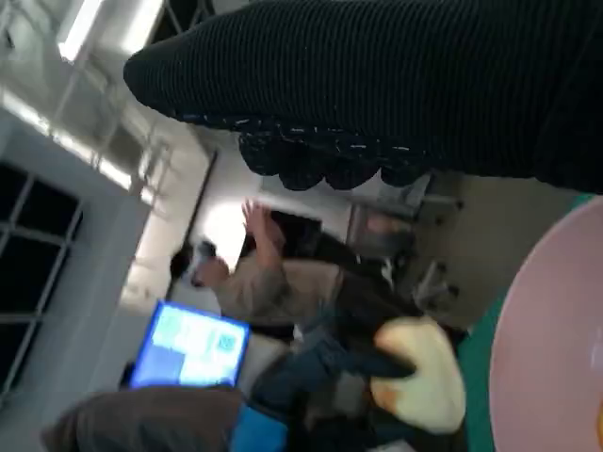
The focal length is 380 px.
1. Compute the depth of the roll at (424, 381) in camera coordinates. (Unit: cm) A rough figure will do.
25
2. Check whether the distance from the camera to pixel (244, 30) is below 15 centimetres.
Yes.
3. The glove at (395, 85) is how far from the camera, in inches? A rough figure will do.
3
